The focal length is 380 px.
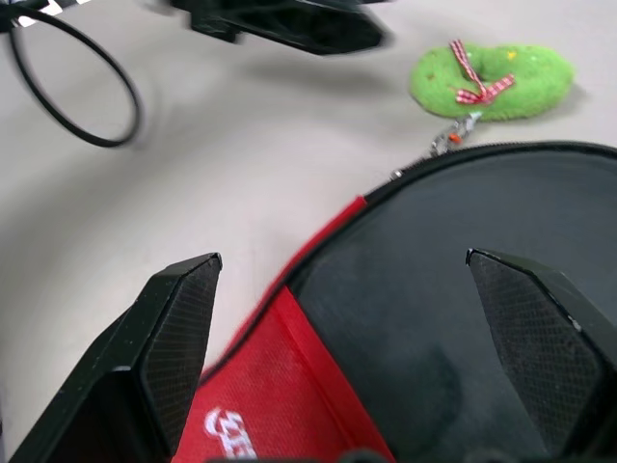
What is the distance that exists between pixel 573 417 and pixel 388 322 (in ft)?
0.29

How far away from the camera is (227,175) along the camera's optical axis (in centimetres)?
22.7

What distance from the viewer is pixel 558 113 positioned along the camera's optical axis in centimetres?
21.5

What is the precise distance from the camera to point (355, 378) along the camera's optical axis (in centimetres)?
14.3

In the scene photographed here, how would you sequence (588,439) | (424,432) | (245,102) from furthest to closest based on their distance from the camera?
(245,102) > (424,432) > (588,439)

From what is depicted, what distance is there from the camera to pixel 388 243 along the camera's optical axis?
6.64 inches

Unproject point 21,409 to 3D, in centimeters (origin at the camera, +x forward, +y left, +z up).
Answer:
(16.9, 12.8, -8.1)

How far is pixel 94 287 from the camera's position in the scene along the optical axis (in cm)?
19.9

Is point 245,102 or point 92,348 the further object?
point 245,102

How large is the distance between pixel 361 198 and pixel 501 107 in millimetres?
100

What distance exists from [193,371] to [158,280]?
2.1cm

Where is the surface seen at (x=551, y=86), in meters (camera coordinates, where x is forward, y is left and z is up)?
(0.207, -0.135, 0.079)

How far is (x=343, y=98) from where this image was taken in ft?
0.81

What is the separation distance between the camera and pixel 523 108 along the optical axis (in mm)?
209

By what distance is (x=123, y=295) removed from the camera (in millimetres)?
194

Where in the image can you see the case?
(463, 251)

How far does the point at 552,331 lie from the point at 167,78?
300 mm

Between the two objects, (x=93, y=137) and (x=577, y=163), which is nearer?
(x=577, y=163)
